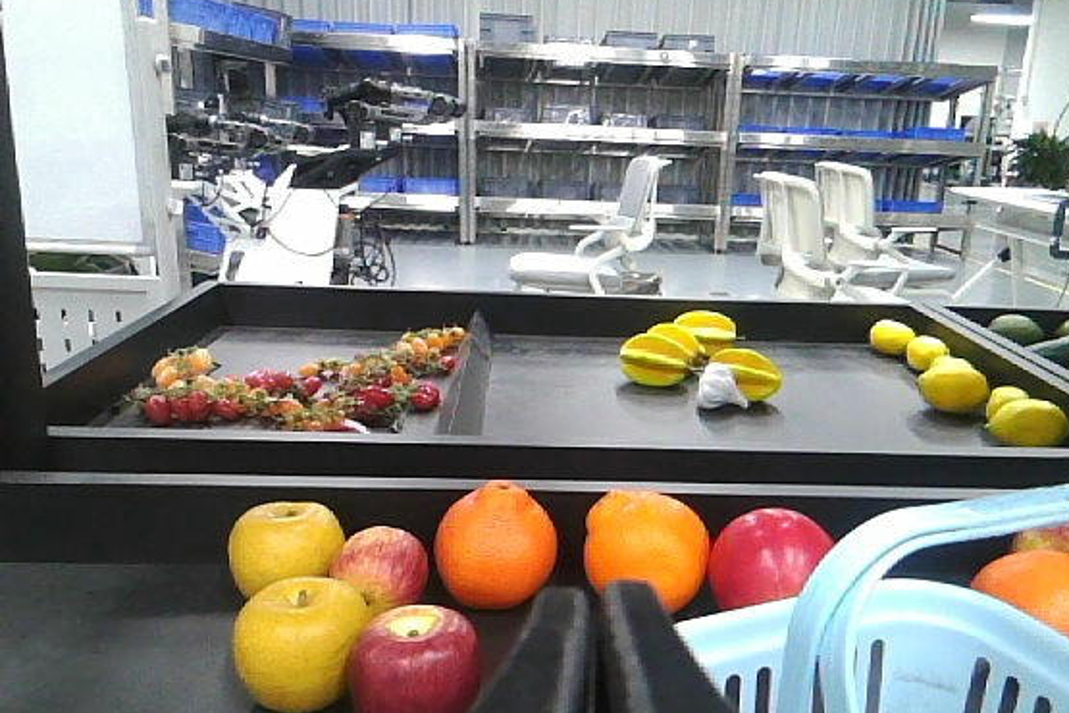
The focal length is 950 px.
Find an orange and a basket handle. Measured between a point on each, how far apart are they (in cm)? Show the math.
Orange: pixel (644, 536), depth: about 67.9 cm
Basket handle: pixel (823, 625), depth: about 27.3 cm
Difference across the image: about 4.1 cm
Depth difference = 67.9 - 27.3 = 40.6 cm
Straight-line distance = sqrt(difference across the image^2 + depth difference^2) = sqrt(4.1^2 + 40.6^2) = 40.8 cm
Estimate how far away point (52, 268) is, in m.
1.377
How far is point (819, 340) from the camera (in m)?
1.540
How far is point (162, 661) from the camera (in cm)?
62.2
